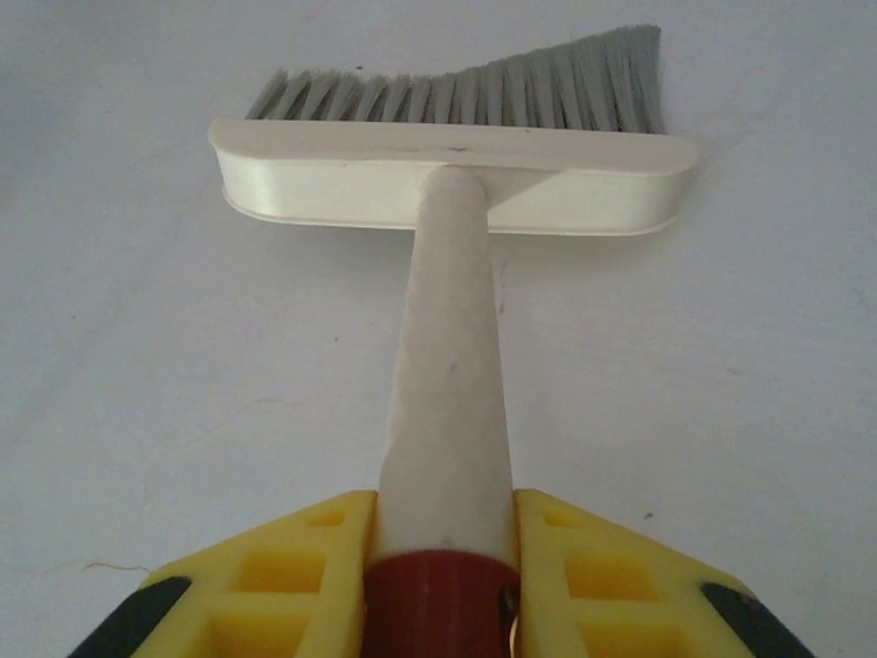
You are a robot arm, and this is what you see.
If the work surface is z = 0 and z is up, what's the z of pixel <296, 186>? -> approx. 2.3 inches
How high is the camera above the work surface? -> approx. 7.4 inches
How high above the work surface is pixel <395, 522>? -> approx. 4.2 inches
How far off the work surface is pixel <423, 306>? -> approx. 3.2 inches
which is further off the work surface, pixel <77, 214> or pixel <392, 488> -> pixel <392, 488>
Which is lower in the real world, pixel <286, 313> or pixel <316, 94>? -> pixel <286, 313>
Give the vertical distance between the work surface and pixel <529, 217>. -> approx. 1.3 inches
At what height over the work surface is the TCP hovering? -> approx. 3.6 inches
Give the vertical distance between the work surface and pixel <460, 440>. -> approx. 3.8 inches
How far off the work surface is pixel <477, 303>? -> approx. 3.0 inches
